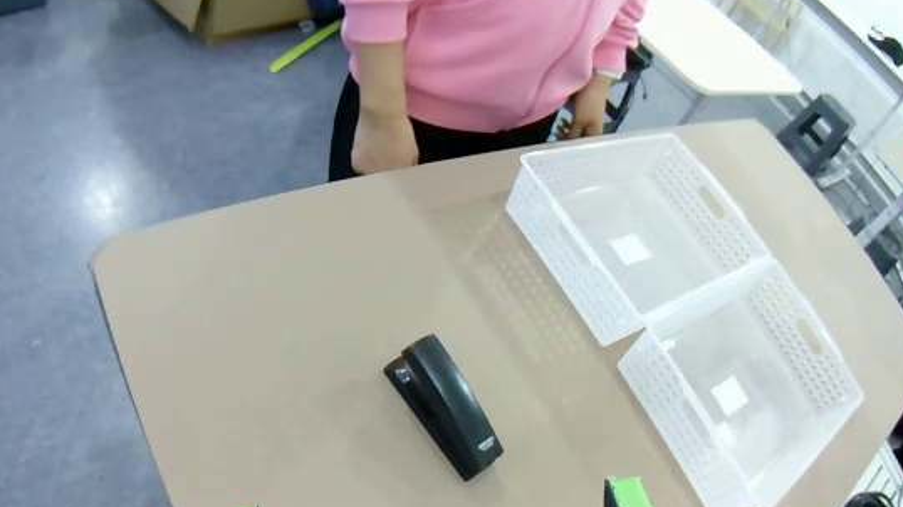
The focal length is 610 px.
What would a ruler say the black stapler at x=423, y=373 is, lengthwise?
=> 11.1 cm
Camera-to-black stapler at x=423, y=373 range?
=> 47.0 cm
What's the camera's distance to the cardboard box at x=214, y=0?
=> 189.5 cm
